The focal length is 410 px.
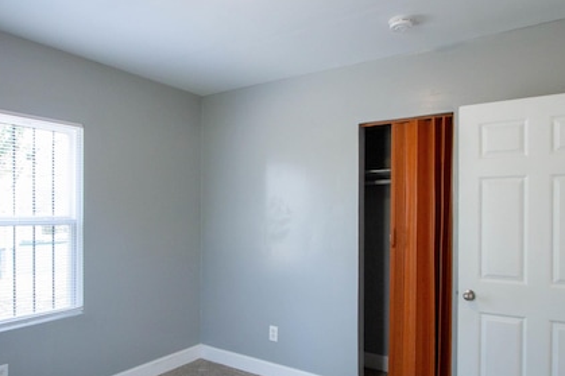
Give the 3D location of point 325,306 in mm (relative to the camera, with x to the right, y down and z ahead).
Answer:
(341, 944, 3174)

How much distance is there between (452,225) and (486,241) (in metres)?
0.35

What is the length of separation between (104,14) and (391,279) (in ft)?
8.28

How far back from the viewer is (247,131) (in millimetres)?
3689

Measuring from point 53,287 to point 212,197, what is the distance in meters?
1.56

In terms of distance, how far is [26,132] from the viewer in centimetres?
273

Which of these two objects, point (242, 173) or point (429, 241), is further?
point (242, 173)

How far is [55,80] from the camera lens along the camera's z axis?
113 inches

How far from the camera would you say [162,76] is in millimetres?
3437

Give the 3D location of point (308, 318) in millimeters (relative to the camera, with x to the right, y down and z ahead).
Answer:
(208, 1067, 3249)

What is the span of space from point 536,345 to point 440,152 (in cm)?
130

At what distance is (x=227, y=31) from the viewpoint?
2615 mm

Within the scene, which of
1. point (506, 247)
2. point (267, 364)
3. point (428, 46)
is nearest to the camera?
point (506, 247)

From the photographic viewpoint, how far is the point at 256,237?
358 cm

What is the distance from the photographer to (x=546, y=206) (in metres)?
2.24

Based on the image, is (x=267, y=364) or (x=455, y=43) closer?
(x=455, y=43)

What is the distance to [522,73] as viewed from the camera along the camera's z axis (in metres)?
2.54

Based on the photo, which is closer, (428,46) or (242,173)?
(428,46)

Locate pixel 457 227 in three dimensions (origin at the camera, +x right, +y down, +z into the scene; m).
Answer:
(1.12, 0.26, 2.62)

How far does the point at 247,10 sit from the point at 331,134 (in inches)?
47.1

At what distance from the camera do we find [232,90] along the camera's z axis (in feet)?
12.5

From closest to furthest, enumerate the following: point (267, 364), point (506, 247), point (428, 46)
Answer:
point (506, 247) < point (428, 46) < point (267, 364)

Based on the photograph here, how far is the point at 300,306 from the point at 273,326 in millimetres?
331
